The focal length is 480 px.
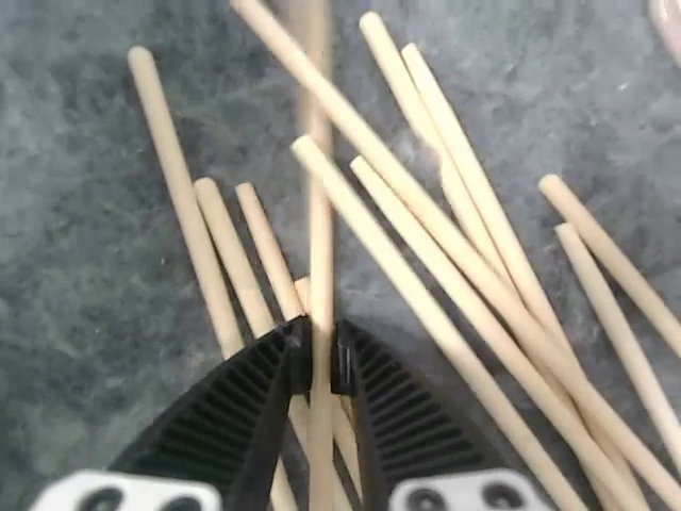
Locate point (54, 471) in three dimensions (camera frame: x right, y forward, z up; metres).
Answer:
(-0.077, 0.124, -0.056)

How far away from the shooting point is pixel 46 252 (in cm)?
12.3

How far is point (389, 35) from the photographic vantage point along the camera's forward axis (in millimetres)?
126

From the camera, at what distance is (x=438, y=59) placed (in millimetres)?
127

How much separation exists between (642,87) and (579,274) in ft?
0.174

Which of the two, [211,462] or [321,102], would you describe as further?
[321,102]

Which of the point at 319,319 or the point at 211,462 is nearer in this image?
the point at 211,462

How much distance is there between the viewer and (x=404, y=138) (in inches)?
4.99

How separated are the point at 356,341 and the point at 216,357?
3.8 cm

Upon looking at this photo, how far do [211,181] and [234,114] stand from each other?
1.9 centimetres

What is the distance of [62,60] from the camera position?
123 millimetres

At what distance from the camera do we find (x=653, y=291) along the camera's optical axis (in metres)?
0.130

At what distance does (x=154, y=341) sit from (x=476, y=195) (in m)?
0.092

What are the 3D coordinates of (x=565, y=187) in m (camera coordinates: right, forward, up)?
(0.057, 0.128, 0.018)

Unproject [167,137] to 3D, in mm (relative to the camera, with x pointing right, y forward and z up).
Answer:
(-47, 123, 30)

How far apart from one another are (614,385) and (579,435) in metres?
0.018

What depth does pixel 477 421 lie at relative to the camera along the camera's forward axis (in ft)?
0.425

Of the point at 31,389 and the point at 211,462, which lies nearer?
the point at 211,462

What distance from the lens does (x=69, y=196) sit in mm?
123

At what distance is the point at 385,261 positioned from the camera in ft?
0.412

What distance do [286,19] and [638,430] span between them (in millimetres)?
146
